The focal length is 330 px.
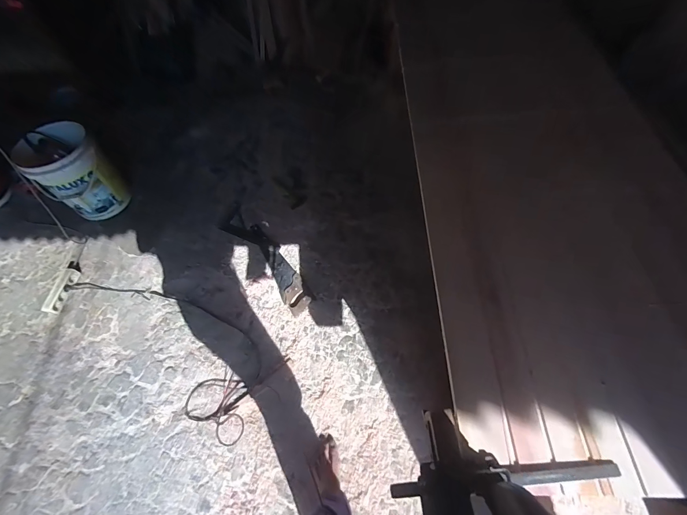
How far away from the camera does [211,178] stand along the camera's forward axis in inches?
69.00

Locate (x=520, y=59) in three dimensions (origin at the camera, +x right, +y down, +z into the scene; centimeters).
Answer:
(46.7, -52.5, 86.0)

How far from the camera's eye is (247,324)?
53.31 inches

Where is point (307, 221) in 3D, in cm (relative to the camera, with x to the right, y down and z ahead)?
(-17.3, -17.3, 156.9)

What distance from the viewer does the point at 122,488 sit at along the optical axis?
3.566 ft

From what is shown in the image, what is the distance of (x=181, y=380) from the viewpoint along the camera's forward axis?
126.1 centimetres

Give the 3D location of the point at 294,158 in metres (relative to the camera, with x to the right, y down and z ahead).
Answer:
(-0.269, -0.544, 1.783)

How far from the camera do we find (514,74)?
84.5 centimetres

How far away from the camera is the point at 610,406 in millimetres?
504

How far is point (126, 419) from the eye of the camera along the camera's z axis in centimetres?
119.1

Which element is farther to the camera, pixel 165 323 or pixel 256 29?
pixel 256 29

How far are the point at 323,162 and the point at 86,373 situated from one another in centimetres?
139.5

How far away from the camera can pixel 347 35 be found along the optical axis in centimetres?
201.4

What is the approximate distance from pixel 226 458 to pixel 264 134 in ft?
5.153

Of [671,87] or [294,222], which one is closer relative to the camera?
[671,87]

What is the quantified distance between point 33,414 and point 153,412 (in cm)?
43.2

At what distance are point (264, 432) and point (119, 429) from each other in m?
0.522

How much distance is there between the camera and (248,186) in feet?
5.707

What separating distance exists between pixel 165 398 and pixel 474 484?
1177 mm

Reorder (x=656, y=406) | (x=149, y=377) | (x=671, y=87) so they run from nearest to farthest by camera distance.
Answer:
(x=656, y=406) < (x=671, y=87) < (x=149, y=377)

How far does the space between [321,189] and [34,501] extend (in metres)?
1.594

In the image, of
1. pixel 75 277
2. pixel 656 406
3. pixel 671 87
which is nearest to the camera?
pixel 656 406

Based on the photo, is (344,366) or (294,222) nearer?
(344,366)
